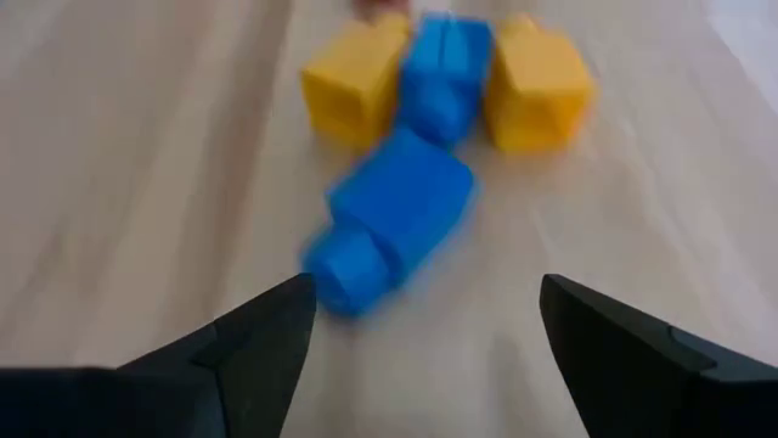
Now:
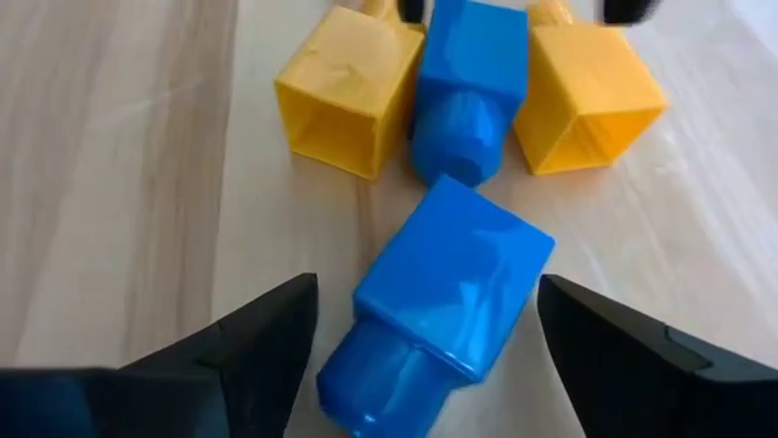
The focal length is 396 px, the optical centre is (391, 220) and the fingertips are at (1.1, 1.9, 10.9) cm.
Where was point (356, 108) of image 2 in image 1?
[353, 87]
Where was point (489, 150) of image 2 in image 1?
[450, 121]
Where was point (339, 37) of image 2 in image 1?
[349, 41]
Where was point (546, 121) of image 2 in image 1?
[505, 105]
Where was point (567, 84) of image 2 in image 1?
[513, 74]
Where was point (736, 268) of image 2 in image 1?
[672, 240]
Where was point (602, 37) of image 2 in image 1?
[550, 41]
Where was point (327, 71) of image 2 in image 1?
[340, 67]
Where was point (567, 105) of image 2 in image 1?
[514, 90]
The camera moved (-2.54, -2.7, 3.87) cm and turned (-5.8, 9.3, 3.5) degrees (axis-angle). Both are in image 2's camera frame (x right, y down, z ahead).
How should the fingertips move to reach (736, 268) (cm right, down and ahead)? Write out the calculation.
Same point in image 1: (672, 240)
Lens distortion: small
Corrected for the turn = (672, 240) rotated by (5.8, -9.3, -3.5) degrees = (585, 186)
Parallax in x = 585 − 736 = -151 px
Pixels from centre = 585 − 391 = 194 px
Depth = (focal length × move right − pixels from centre × move ahead) ÷ parallax = (396 × (-2.54) − 194 × 3.87) ÷ (-151) = (-1005.84 − 750.78) ÷ (-151) = -1756.62 ÷ (-151) = 11.6 cm
Right of the camera = (x − centre x) × depth ÷ focal length = (736 − 391) × 11.6 ÷ 396 = 10.1 cm
Down from the camera = (y − centre y) × depth ÷ focal length = (268 − 220) × 11.6 ÷ 396 = 1.4 cm
Offset = (right, down, depth) − fingertips = (10.1, 1.4, 11.6) − (1.1, 1.9, 10.9) = (9.0, -0.5, 0.7) cm
Between the fingers? no
